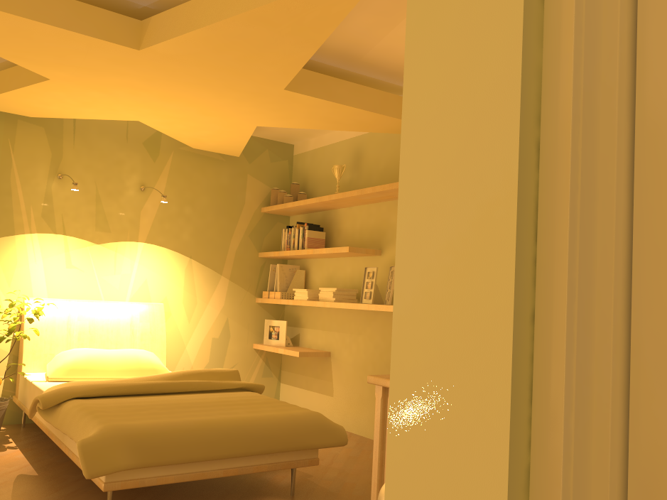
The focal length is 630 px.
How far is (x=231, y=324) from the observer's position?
5.38m

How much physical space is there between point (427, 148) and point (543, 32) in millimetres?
324

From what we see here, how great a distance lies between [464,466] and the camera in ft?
4.06

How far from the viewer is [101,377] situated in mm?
4016

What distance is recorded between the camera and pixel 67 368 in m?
3.96

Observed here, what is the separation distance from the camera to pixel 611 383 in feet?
3.82

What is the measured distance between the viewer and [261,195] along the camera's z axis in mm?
5590

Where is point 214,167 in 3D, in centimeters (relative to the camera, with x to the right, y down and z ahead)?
(-101, -70, 534)

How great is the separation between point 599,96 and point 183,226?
4.30 meters

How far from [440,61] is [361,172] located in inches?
139

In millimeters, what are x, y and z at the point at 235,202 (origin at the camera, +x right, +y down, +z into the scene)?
(-849, -408, 5442)

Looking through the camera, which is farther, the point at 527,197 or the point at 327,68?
the point at 327,68

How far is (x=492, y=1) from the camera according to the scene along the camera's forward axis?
4.23 feet

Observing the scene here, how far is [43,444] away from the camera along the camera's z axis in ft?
12.7

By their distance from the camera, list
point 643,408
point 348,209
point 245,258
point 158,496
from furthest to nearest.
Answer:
1. point 245,258
2. point 348,209
3. point 158,496
4. point 643,408

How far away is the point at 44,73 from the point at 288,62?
1.41 m

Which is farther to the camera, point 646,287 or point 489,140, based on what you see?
point 489,140

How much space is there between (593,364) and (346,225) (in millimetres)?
3877

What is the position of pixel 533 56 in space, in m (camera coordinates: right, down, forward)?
(0.39, -0.38, 1.24)

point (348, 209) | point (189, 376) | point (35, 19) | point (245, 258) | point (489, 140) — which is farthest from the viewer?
point (245, 258)

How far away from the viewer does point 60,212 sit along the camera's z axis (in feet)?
15.1

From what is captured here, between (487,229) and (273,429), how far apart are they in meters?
1.96

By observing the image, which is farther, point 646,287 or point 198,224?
point 198,224
